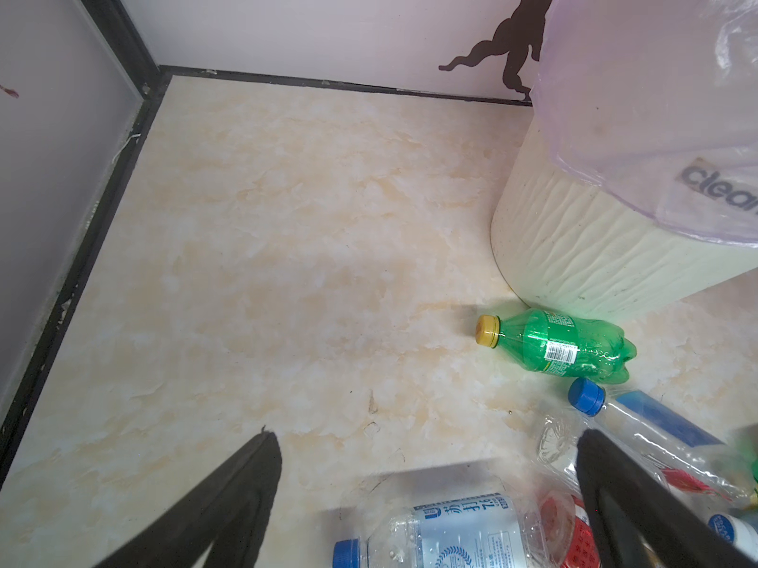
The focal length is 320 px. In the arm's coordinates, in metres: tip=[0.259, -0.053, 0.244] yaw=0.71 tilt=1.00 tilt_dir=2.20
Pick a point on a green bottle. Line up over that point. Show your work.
Green bottle: at (563, 346)
Where the gripper would land: (391, 464)
Error right in the image ≈ 0.161 m
Error up in the image ≈ 0.092 m
Image right, in the arm's axes = (cos(yaw), sin(yaw)) = (cos(0.71), sin(0.71)) = (0.758, 0.652)
Image up, in the arm's axes = (-sin(yaw), cos(yaw)) = (-0.652, 0.758)
Move = error right × image right + error up × image up = 0.161 × (0.758, 0.652) + 0.092 × (-0.652, 0.758) = (0.062, 0.175) m
New position = tip + move = (0.259, -0.053) + (0.062, 0.175) = (0.321, 0.122) m
Length of the move = √(0.062² + 0.175²) = 0.186 m
Lined up already (within 0.02 m)? 0.186 ≥ 0.02, so no
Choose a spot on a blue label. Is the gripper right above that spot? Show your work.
Blue label: at (636, 401)
Where the gripper would land: (391, 464)
Error right in the image ≈ 0.249 m
Error up in the image ≈ 0.051 m
Image right, in the arm's axes = (cos(yaw), sin(yaw)) = (cos(0.71), sin(0.71)) = (0.758, 0.652)
Image up, in the arm's axes = (-sin(yaw), cos(yaw)) = (-0.652, 0.758)
Move = error right × image right + error up × image up = 0.249 × (0.758, 0.652) + 0.051 × (-0.652, 0.758) = (0.155, 0.201) m
New position = tip + move = (0.259, -0.053) + (0.155, 0.201) = (0.414, 0.148) m
Length of the move = √(0.155² + 0.201²) = 0.254 m
Lined up (within 0.02 m)? 0.254 ≥ 0.02, so no
